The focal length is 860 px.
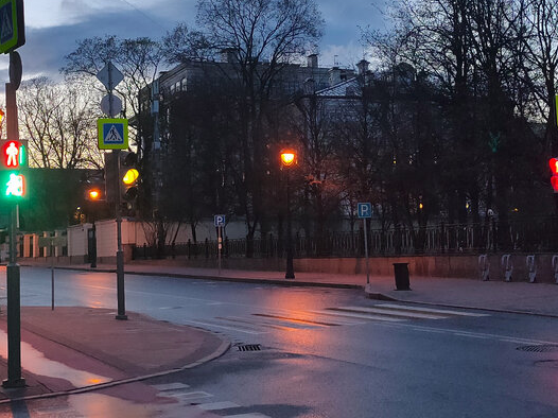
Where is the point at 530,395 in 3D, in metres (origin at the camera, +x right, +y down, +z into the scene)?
(2.81, 2.07, 9.83)

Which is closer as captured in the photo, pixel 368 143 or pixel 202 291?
pixel 202 291

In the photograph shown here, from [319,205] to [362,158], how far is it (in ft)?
30.4

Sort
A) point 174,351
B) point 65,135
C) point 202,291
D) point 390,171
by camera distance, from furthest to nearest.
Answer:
1. point 65,135
2. point 390,171
3. point 202,291
4. point 174,351

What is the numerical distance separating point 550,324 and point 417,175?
20.9 m

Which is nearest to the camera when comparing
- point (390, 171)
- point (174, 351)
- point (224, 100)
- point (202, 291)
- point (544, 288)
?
point (174, 351)

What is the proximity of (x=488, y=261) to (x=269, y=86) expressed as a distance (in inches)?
1018

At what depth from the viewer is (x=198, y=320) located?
20.7 metres

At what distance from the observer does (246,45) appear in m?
53.2

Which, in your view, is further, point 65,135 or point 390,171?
point 65,135

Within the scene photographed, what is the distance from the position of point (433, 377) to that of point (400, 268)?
1740 cm

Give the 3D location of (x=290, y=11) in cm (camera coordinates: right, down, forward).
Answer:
(68, -1217, 5268)

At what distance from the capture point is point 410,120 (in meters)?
39.5

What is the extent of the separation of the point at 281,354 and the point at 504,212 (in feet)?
74.2

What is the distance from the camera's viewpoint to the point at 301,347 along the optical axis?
15.0 m

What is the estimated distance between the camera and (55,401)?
34.0ft

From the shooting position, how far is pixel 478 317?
64.4 feet

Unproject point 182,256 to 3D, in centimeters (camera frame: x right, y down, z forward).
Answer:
(-721, 351, 6483)

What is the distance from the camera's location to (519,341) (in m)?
15.0

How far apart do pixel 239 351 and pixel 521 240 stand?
60.0 feet

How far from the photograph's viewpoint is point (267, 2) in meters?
52.6

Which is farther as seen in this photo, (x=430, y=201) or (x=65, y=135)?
(x=65, y=135)

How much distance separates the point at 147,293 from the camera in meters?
32.1
